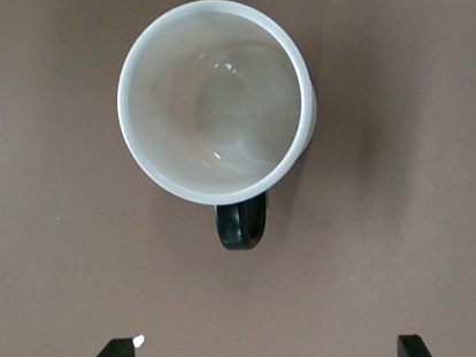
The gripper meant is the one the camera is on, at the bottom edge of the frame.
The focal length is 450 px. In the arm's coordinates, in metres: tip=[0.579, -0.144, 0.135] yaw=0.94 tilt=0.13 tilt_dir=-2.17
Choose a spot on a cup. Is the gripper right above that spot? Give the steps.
Cup: pixel (219, 108)
Going straight down, the gripper lands at: (305, 246)
Gap right in the picture ≈ -0.057 m
Gap up in the picture ≈ 0.091 m
Picture right, in the arm's axes = (cos(yaw), sin(yaw)) = (cos(0.94), sin(0.94)) = (0.590, 0.808)
Picture up, in the arm's axes = (-sin(yaw), cos(yaw)) = (-0.808, 0.590)
Move = gap right × picture right + gap up × picture up = -0.057 × (0.590, 0.808) + 0.091 × (-0.808, 0.590) = (-0.107, 0.008) m
Goal = tip + move = (0.579, -0.144) + (-0.107, 0.008) = (0.472, -0.136) m
Distance to move = √((-0.107)² + 0.008²) = 0.107 m
Lined up (within 0.02 m)? 0.107 ≥ 0.02, so no
